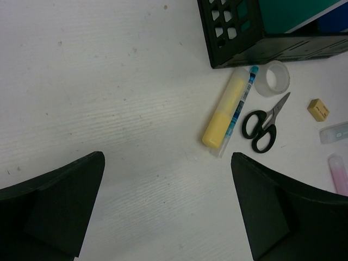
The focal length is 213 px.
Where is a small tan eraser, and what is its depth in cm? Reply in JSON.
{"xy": [318, 109], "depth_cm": 33.3}
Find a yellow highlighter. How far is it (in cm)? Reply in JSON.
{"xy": [223, 113], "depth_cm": 25.8}
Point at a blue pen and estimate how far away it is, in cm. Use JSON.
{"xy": [243, 100], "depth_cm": 28.0}
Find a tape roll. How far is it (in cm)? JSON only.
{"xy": [272, 78], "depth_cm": 30.3}
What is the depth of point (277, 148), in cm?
30.9
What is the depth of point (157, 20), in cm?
24.8
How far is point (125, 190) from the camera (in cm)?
22.2
